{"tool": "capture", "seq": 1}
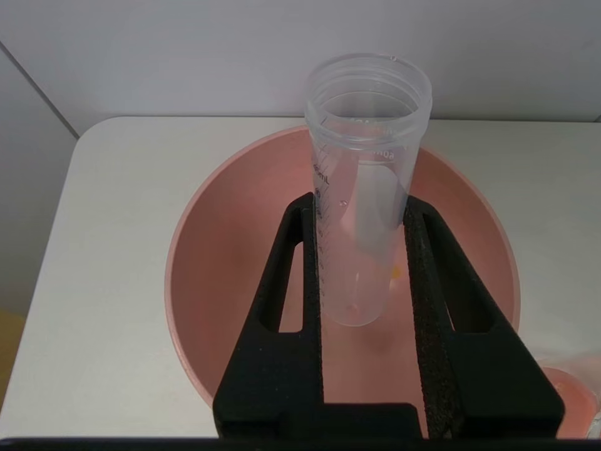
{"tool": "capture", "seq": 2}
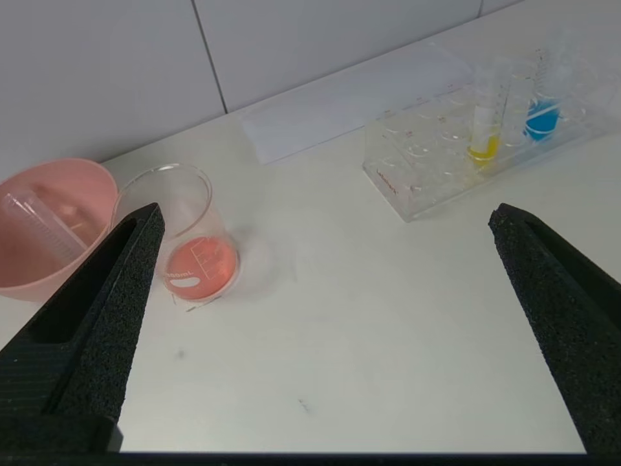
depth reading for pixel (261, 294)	38.8 cm
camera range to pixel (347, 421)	32.2 cm
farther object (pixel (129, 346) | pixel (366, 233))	pixel (366, 233)
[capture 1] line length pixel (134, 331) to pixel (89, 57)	16.3 cm
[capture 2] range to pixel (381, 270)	39.2 cm
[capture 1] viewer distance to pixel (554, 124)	29.5 cm
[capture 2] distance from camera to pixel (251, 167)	48.2 cm
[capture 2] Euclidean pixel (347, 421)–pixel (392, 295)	11.4 cm
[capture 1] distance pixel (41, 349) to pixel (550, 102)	36.6 cm
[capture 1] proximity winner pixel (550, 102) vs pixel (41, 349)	pixel (41, 349)
